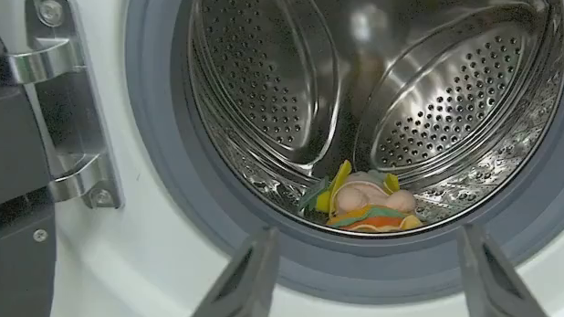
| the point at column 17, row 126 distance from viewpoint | 27.8 centimeters |
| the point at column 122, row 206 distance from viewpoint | 35.7 centimeters |
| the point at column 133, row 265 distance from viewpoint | 37.5 centimeters |
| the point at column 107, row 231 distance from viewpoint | 36.5 centimeters |
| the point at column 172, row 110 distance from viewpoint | 32.0 centimeters |
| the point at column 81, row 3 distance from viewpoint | 30.2 centimeters |
